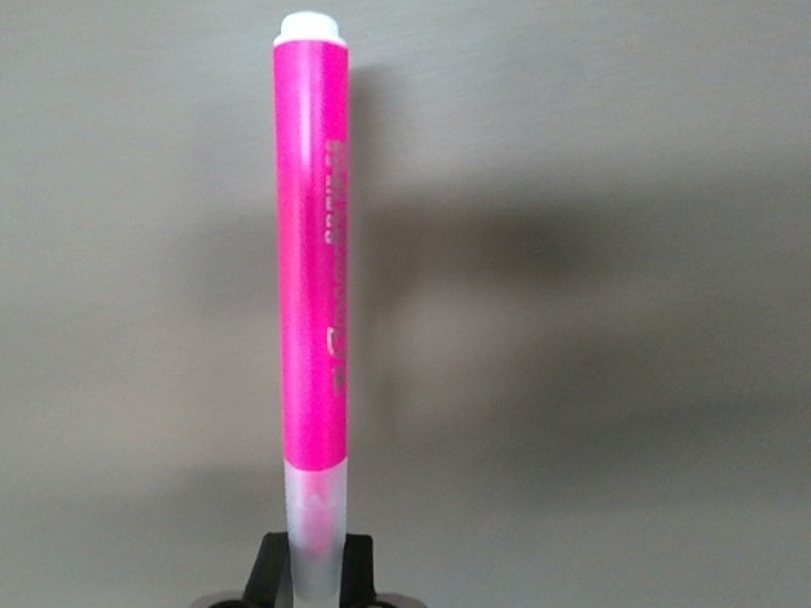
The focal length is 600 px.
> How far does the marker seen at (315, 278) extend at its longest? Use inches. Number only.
5.2
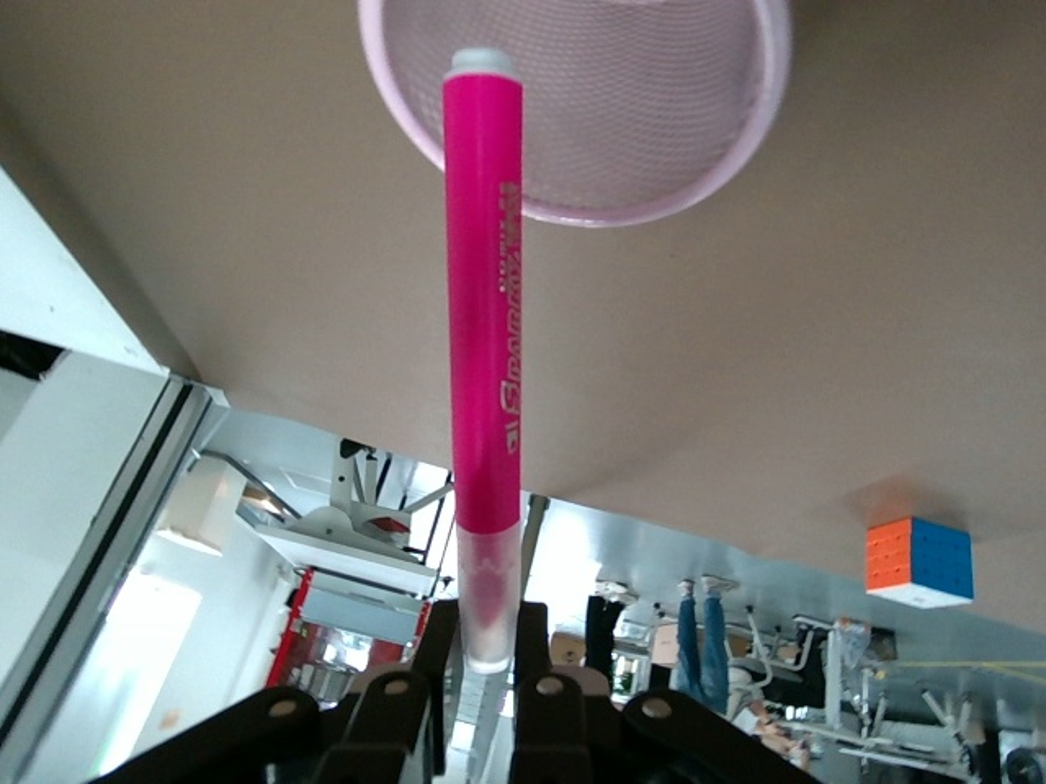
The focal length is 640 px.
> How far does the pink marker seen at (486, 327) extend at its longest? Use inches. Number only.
5.1
